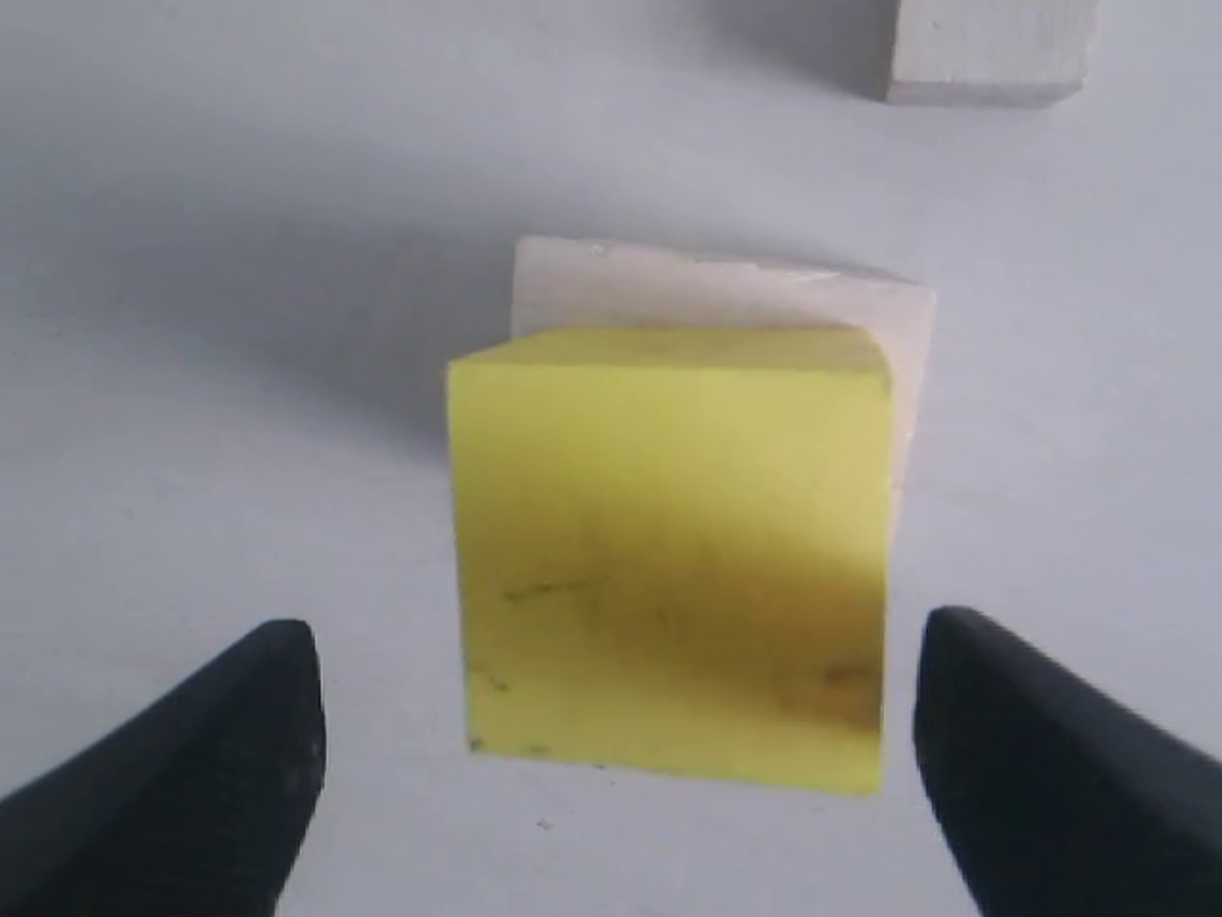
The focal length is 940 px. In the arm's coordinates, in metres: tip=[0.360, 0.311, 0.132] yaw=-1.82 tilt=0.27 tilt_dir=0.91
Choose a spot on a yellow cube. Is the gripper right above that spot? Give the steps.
Yellow cube: pixel (673, 495)
Spot straight below the gripper: (638, 643)
Error right in the image ≈ 0.004 m
Error up in the image ≈ 0.022 m
Image right, in the arm's axes = (cos(yaw), sin(yaw)) = (cos(-1.82), sin(-1.82)) = (-0.247, -0.969)
Image up, in the arm's axes = (-sin(yaw), cos(yaw)) = (0.969, -0.247)
Move = error right × image right + error up × image up = 0.004 × (-0.247, -0.969) + 0.022 × (0.969, -0.247) = (0.020, -0.009) m
New position = tip + move = (0.360, 0.311) + (0.020, -0.009) = (0.380, 0.302) m
Length of the move = √(0.020² + (-0.009)²) = 0.022 m
Lined up (within 0.02 m)? 0.022 ≥ 0.02, so no
